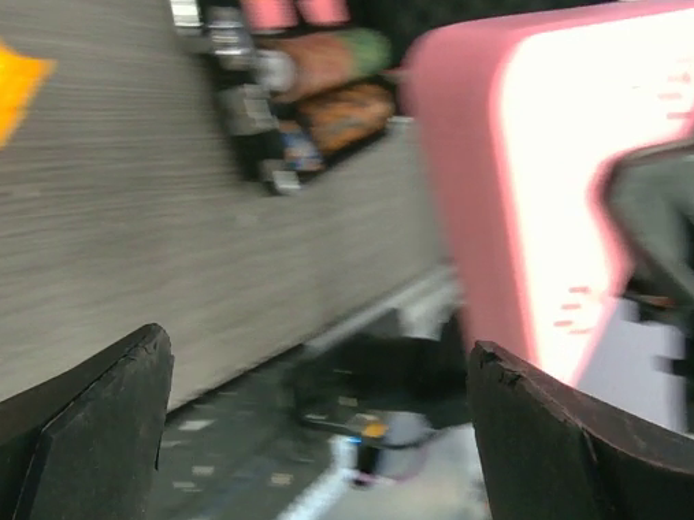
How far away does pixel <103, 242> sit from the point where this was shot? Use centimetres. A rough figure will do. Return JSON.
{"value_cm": 30}
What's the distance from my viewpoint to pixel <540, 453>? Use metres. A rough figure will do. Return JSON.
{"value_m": 0.10}
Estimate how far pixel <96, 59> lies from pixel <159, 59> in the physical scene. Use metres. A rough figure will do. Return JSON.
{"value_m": 0.05}
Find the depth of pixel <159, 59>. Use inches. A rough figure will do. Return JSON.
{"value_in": 14}
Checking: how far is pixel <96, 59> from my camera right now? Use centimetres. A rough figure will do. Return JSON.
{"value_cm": 31}
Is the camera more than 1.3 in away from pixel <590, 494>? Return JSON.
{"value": true}
